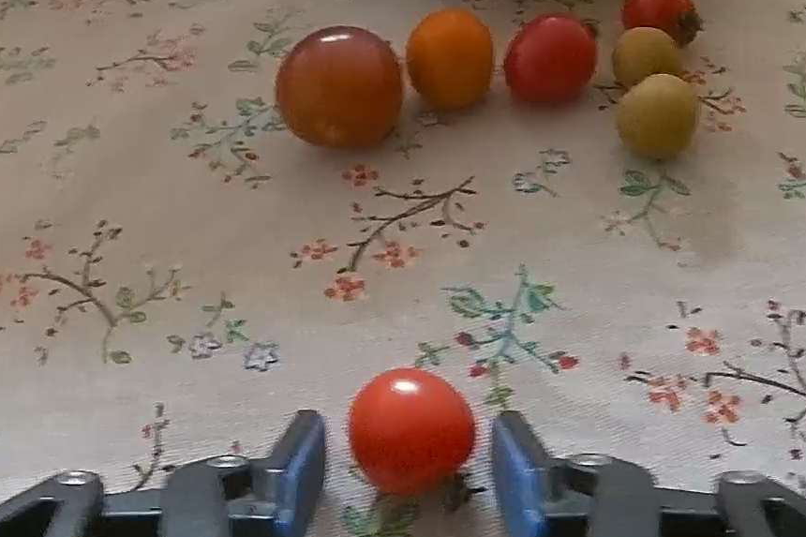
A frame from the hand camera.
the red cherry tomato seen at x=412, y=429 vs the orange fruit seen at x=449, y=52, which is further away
orange fruit
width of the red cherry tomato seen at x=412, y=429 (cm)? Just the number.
2.6
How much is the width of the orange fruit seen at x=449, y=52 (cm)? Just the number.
3.0
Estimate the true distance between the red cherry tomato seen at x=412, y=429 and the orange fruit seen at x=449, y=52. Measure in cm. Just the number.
13.8
